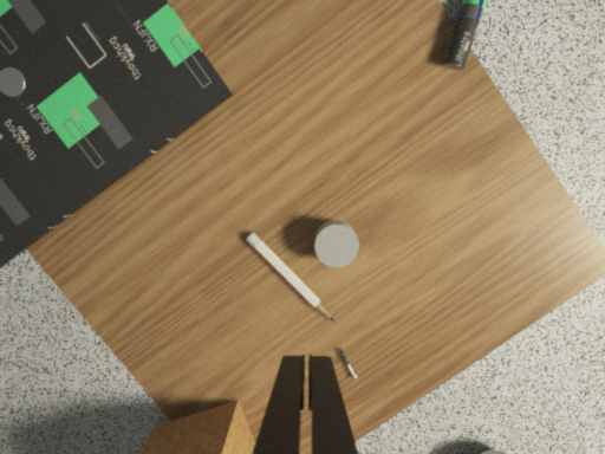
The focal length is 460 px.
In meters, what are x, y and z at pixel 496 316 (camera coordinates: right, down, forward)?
(0.144, 0.066, 0.342)

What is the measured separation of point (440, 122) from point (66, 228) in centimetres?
28.0

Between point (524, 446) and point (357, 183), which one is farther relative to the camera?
point (524, 446)

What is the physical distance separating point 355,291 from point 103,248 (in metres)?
0.19

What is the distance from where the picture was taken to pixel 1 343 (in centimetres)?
35.5

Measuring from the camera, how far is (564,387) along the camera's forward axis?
350 millimetres

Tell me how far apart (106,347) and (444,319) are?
0.26 metres

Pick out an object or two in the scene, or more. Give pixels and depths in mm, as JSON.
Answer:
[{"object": "cylinder", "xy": [336, 244], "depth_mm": 313}, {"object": "battery", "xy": [463, 33], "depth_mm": 300}, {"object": "bolt", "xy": [347, 364], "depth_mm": 347}, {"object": "book", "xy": [90, 103], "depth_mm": 315}, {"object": "coin", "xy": [12, 82], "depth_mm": 312}, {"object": "pencil", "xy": [286, 273], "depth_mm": 333}]

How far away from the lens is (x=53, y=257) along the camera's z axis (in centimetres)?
34.3

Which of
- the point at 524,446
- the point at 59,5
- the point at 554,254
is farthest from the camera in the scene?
the point at 524,446

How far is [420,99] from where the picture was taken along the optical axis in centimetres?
32.0

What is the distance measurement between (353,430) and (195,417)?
4.82 inches

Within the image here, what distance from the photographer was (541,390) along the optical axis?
351mm

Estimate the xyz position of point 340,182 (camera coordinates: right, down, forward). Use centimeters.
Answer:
(2.7, -3.2, 33.0)

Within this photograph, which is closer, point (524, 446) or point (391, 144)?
point (391, 144)

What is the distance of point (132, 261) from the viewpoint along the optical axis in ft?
1.12

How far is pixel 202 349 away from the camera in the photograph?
13.83 inches

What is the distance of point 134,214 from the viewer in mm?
337
